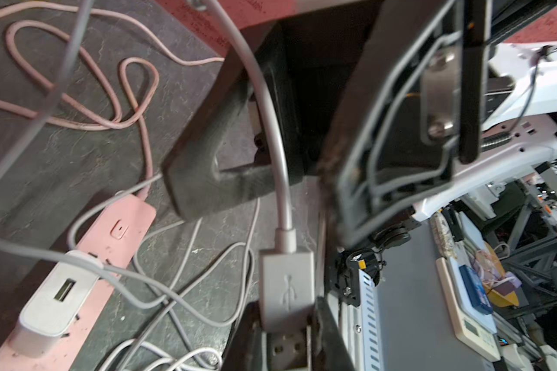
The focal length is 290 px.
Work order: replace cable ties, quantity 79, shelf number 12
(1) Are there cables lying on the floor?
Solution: Yes, several
(2) Give me the width of the grey USB plug seen at (x=286, y=282), please. Measure in millimeters. Reply in plain English.
Solution: Just about 15 mm.
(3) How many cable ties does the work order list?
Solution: The work order lists 79 cable ties.
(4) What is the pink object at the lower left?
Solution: A power strip
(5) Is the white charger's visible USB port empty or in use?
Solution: The visible USB port on the white charger is empty.
